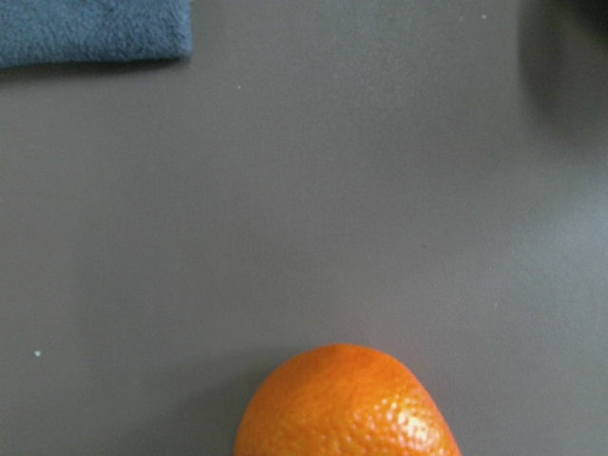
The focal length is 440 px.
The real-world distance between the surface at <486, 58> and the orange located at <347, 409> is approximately 5.7 inches.
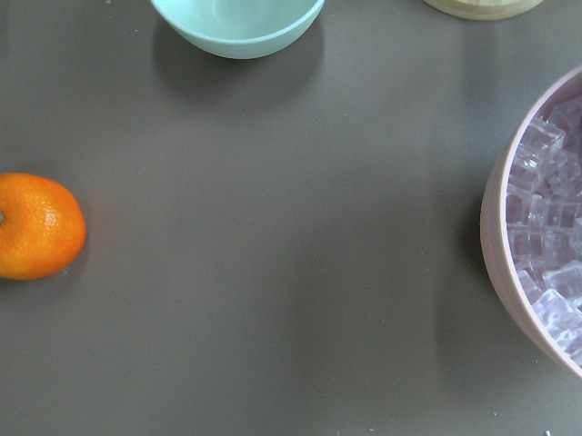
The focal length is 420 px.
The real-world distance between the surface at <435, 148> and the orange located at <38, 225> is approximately 11.1 inches.
